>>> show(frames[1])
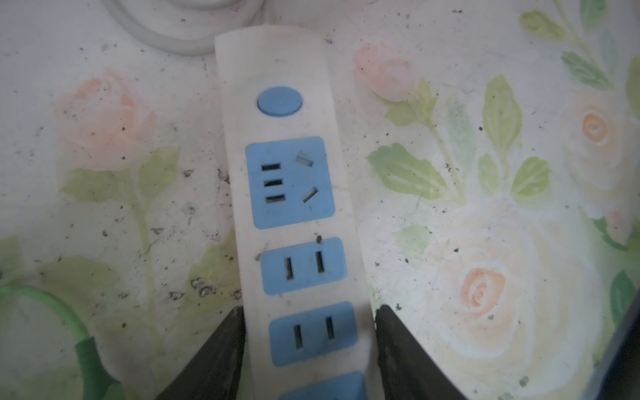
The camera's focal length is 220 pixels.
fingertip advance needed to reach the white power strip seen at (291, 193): 1.9 cm
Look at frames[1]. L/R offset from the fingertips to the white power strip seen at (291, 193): 0.7 cm to the left
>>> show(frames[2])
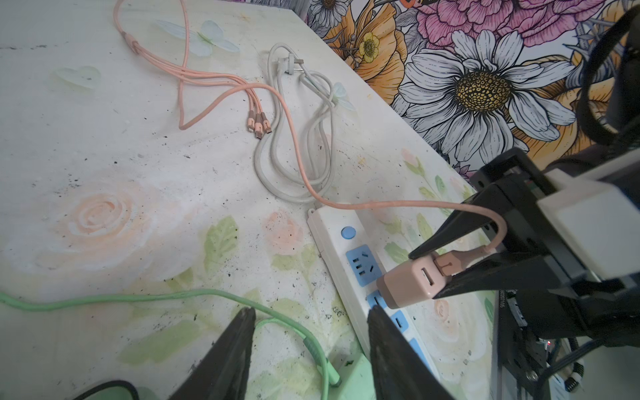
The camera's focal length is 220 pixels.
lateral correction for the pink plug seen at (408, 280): right
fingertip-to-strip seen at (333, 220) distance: 15.1 cm
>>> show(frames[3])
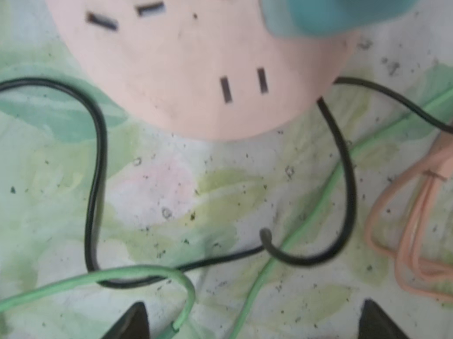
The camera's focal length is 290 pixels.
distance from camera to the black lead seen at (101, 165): 12.3 cm
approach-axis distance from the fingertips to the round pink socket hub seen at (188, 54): 3.5 cm
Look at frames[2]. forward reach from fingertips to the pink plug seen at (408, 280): 6.6 cm
